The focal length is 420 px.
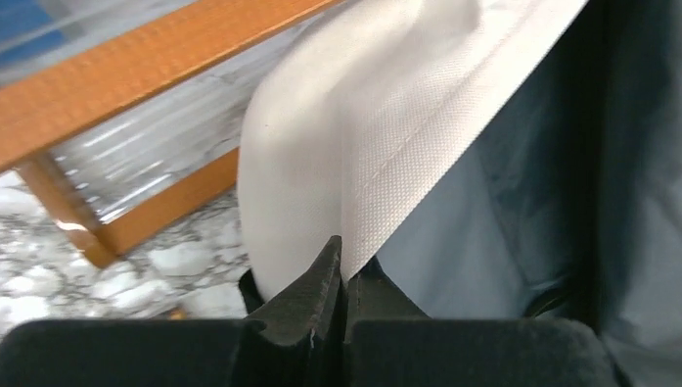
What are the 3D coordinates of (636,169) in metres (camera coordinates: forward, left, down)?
(0.240, -0.177, -0.015)

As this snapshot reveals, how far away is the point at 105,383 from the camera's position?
32mm

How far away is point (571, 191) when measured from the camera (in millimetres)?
292

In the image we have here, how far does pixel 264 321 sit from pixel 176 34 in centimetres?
11.2

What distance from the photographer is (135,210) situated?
0.265 meters

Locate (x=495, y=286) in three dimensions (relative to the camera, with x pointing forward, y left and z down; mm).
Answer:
(297, -111, 67)

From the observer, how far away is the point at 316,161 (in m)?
0.171

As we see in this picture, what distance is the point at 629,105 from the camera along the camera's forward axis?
233 millimetres

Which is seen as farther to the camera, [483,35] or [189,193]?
[189,193]

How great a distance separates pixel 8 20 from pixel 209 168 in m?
0.126

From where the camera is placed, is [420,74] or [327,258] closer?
[327,258]

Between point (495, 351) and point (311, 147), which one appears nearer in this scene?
point (495, 351)

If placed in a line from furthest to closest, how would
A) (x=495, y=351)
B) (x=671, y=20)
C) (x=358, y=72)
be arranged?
(x=671, y=20) > (x=358, y=72) > (x=495, y=351)

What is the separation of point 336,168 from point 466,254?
0.150m

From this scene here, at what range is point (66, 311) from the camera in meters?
0.274

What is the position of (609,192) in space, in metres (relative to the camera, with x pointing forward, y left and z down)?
(0.259, -0.173, -0.001)

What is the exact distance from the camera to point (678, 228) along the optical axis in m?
0.237

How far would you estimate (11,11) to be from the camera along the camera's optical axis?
9.21 inches

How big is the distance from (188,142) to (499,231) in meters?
0.222

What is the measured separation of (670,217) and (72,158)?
36.7 cm

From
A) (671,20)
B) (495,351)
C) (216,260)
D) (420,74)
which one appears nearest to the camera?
(495,351)

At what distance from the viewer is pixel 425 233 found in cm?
25.7

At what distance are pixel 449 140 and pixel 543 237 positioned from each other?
21.5 cm
